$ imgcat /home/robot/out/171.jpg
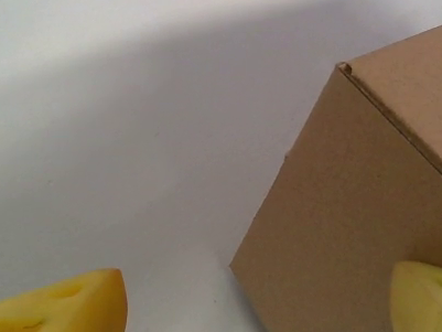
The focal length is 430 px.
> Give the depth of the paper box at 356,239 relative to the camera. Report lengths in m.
0.102 m
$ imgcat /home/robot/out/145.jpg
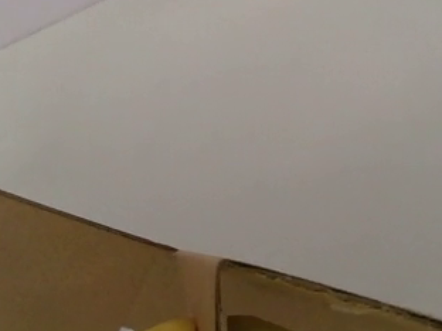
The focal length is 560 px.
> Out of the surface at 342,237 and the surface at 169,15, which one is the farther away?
The surface at 169,15
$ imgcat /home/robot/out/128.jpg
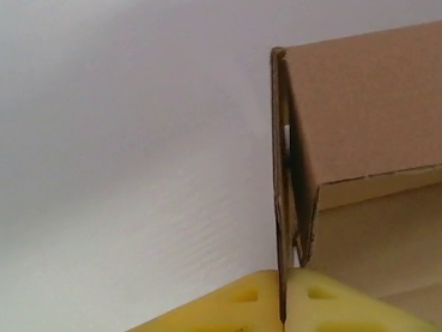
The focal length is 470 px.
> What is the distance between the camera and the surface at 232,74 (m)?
0.198 m
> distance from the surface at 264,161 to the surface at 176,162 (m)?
0.036 m
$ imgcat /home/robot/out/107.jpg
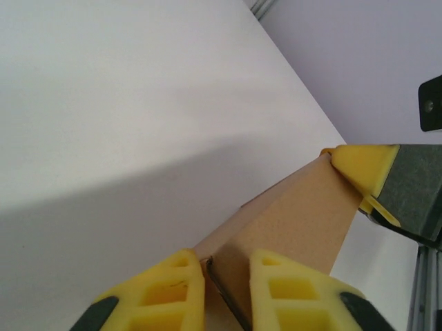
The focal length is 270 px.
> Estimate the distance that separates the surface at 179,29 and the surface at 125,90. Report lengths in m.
0.167 m
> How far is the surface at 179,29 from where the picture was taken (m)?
0.354 m
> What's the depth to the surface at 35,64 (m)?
0.189 m
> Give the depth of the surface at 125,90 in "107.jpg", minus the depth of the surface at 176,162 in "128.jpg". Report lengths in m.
0.037 m
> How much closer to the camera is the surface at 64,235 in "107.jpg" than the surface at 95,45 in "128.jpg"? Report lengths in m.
0.052 m
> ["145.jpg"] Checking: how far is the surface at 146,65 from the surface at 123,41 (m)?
0.035 m
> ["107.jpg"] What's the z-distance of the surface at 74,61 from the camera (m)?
0.213 m
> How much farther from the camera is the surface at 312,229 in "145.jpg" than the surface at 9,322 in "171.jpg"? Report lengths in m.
0.268 m
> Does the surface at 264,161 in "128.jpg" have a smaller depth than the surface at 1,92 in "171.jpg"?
No
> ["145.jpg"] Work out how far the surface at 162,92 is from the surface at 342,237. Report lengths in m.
0.166 m
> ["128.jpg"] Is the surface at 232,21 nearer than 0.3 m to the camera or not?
Yes
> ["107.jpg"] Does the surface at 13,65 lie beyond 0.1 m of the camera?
Yes
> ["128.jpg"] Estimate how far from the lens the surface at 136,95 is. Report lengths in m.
0.199 m
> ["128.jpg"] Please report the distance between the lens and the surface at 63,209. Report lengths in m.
0.198 m
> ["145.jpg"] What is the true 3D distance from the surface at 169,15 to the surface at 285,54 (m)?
0.104 m
